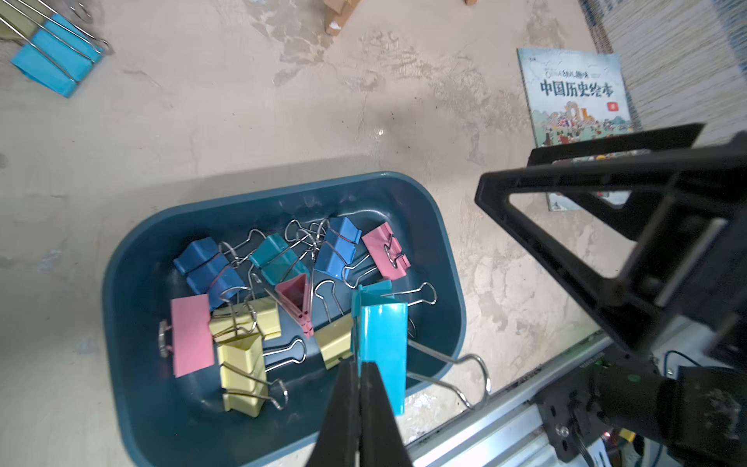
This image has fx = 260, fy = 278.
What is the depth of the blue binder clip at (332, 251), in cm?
23.4
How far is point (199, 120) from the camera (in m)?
0.240
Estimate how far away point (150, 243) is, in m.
0.174
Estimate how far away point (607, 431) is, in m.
0.306
